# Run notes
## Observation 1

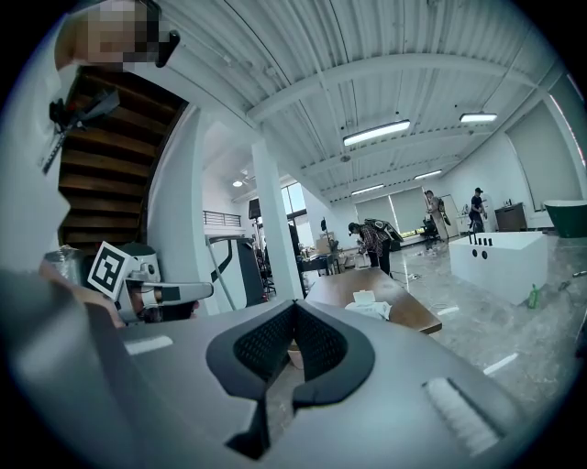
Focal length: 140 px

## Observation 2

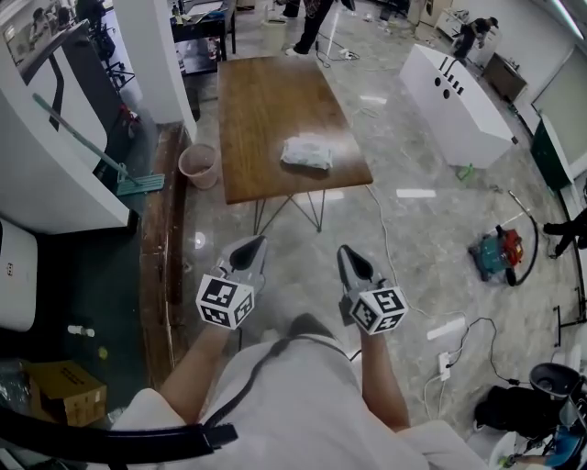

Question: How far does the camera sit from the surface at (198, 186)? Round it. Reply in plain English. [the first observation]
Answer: Somewhere near 0.9 m.

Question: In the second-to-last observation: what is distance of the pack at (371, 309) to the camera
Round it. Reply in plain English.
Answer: Approximately 0.5 m.

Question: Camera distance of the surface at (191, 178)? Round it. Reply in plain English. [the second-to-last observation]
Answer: 0.9 m from the camera.

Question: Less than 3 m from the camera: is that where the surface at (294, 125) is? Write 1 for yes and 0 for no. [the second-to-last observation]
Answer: 1

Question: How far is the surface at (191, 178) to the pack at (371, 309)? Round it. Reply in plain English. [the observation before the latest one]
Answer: I get 1.4 m.

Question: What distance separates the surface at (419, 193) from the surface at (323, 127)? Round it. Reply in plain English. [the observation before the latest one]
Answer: The distance is about 4.2 m.

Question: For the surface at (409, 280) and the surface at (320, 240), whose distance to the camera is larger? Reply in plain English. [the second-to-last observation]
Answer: The surface at (320, 240), it's more distant.

